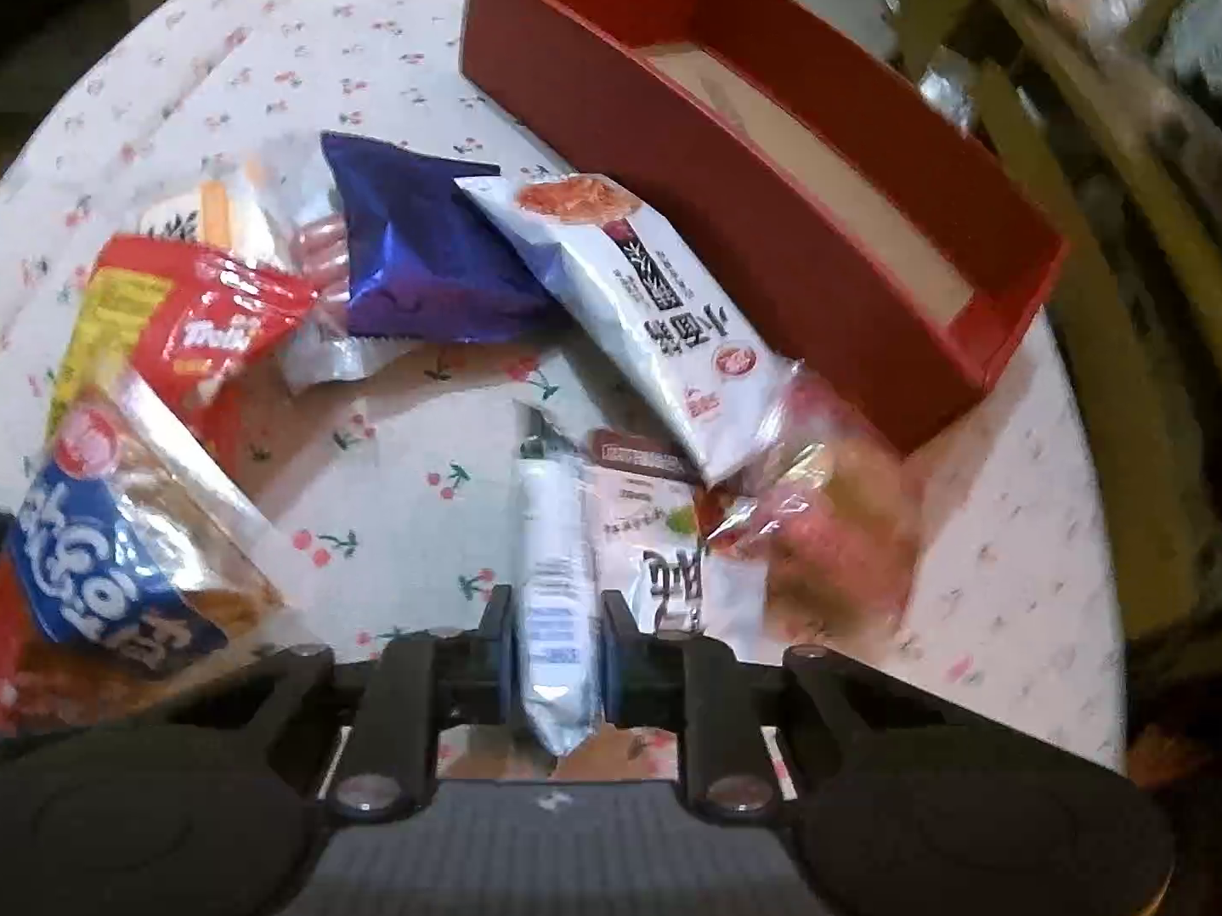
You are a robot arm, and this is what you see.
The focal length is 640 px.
Operator: In pixel coordinates where y counts downward from the top row, which of the dark blue packet at pixel (420, 266) or the silver-white wafer packet at pixel (551, 548) has the larger y value?
Robot: the silver-white wafer packet
Operator: If the dark blue packet at pixel (420, 266) and the white noodle packet at pixel (632, 291) were accidentally swapped, on which side of the white noodle packet at pixel (632, 291) would the dark blue packet at pixel (420, 266) then be, left or right?
Robot: right
Operator: If a lamp at the camera lit two equally pale objects, which would get more light, the silver-white wafer packet at pixel (551, 548) or the white noodle packet at pixel (632, 291)?
Robot: the silver-white wafer packet
Operator: If this image were mirrored top-to-bottom, would the dark blue packet at pixel (420, 266) then be to the left or right of the white noodle packet at pixel (632, 291)?
Robot: left
